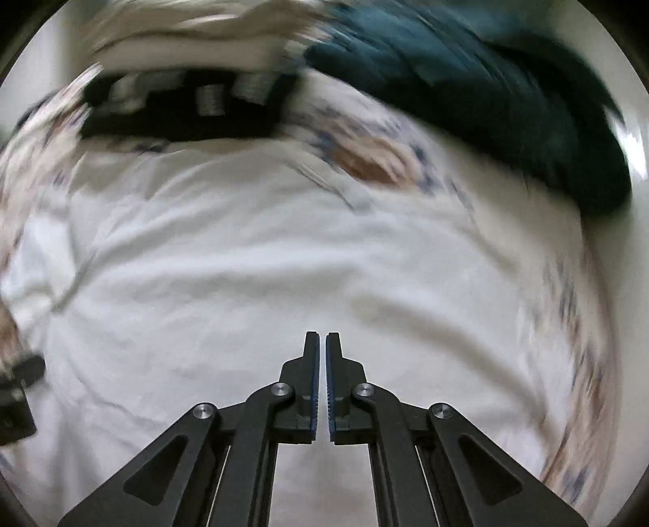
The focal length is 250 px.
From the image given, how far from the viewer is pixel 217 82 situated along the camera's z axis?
7.35 inches

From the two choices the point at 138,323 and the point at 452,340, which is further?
the point at 452,340

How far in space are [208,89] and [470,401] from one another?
0.363 metres

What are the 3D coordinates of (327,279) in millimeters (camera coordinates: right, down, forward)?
(3, 3, 157)

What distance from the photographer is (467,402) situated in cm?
12.9

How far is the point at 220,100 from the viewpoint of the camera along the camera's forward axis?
0.673ft

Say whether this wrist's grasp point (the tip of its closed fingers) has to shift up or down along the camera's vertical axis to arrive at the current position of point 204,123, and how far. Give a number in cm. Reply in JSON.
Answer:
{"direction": "up", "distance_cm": 20.4}

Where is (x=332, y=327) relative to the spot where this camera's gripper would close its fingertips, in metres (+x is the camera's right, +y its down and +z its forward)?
(0.004, -0.006, 0.015)

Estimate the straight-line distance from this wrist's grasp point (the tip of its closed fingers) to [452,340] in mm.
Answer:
88

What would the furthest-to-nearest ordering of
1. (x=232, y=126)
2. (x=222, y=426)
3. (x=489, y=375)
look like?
(x=232, y=126), (x=489, y=375), (x=222, y=426)

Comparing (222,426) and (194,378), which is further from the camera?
(194,378)

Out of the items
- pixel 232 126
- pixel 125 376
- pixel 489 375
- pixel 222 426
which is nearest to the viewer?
pixel 222 426

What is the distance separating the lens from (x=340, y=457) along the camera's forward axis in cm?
10.7

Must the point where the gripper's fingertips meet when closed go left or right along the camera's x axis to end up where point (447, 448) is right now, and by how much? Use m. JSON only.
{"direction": "right", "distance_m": 0.034}

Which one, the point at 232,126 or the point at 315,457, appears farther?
the point at 232,126

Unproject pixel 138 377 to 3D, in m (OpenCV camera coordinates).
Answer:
(-0.105, 0.058, 0.105)

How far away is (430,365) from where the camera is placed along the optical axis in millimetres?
140

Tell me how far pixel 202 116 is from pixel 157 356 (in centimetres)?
24.7

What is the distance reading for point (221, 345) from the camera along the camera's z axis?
0.416 feet

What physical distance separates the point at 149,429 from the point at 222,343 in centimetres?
7.0

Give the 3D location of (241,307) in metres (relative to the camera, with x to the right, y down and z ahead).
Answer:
(-0.047, 0.019, 0.140)

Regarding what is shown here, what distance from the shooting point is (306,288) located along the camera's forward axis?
15.2 cm

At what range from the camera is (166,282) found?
0.442 ft

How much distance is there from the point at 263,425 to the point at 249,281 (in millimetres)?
96

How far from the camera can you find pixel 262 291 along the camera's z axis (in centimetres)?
14.6

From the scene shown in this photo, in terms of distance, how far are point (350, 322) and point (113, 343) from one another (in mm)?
150

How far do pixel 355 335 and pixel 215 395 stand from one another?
0.087 meters
